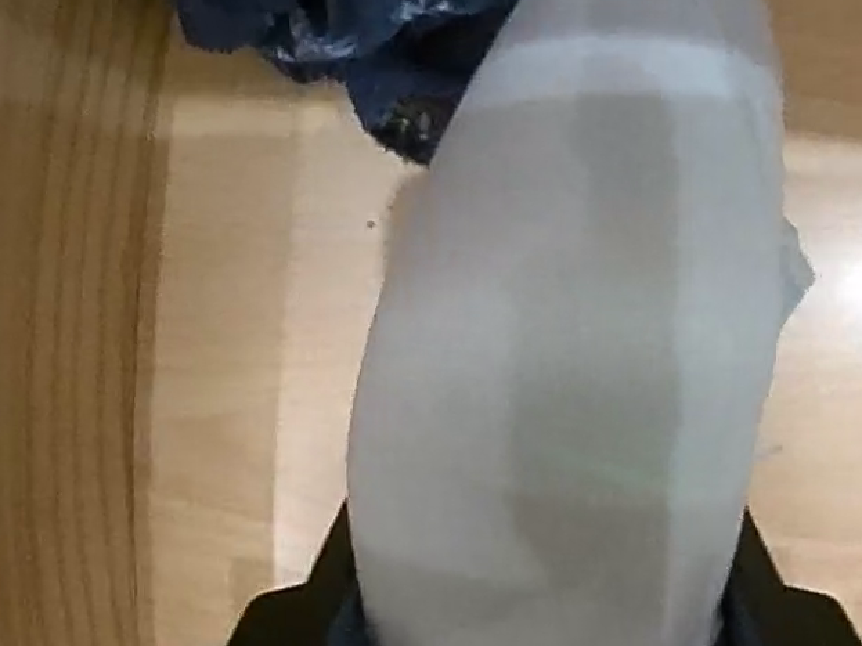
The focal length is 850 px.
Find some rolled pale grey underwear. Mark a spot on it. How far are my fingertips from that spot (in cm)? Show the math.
Where the fingertips would meet: at (540, 511), depth ~ 13.1 cm
Rolled pale grey underwear: at (577, 305), depth ~ 9.0 cm
Ahead = object depth - fingertip depth = 9.0 - 13.1 = -4.1 cm
Right of the fingertips ~ 0.4 cm
Down from the fingertips ~ -3.3 cm
Straight-line distance = sqrt(ahead**2 + right**2 + down**2) = sqrt((-4.1)**2 + 0.4**2 + (-3.3)**2) = 5.3 cm
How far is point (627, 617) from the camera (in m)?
0.089
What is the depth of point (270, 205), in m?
0.159
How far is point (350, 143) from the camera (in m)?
0.158
